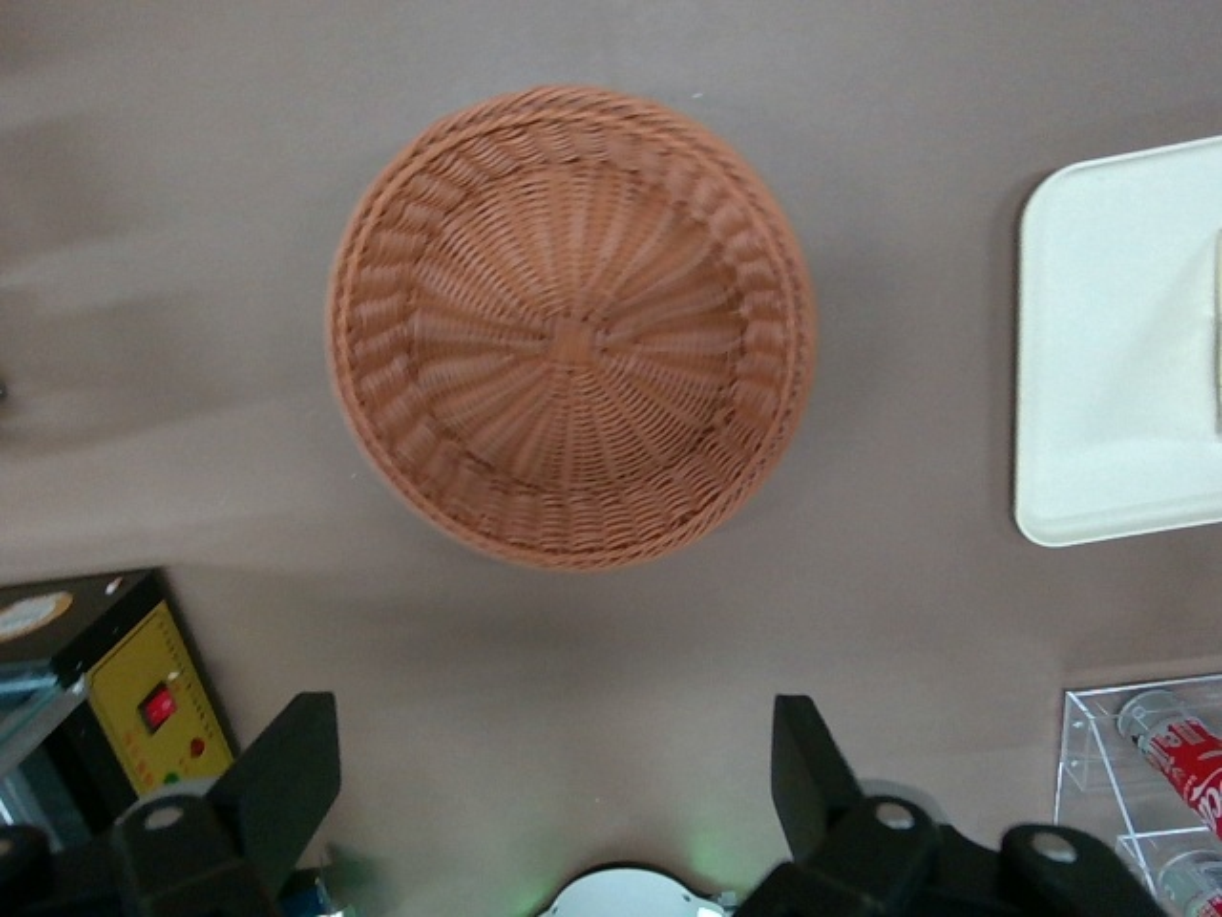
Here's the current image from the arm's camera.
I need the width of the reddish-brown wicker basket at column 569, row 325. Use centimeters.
28.8
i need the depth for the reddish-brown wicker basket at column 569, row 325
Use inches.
18.9
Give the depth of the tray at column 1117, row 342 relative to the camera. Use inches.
19.4
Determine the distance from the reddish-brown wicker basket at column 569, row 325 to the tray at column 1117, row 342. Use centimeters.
36.6
